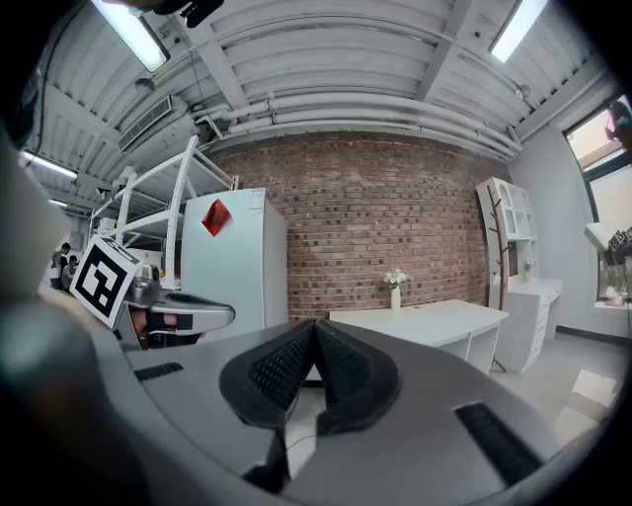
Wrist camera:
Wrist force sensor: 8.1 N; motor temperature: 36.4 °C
> I want to know how far the spot at pixel (x=180, y=228) is from the camera. In feet, please. Return JSON.
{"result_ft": 3.2}
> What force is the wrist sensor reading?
The wrist sensor is reading a force of 8.1 N.
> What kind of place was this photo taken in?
It was taken indoors, in a room with a brick wall, white furniture and exposed pipes along the ceiling.
> distance camera the spot at pixel (x=221, y=144)
In feet, please. Return JSON.
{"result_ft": 5.1}
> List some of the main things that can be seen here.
Gripper, black and white marker, white cabinet, white tables, vase of flowers, shelves, window
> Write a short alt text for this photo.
A wide-angle view from a gripper facing a room with white furniture and a brick wall.
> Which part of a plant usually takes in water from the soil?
The roots
> What's the depth of the desk at (x=435, y=322) in this frame? In feet, please. Return JSON.
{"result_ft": 2.5}
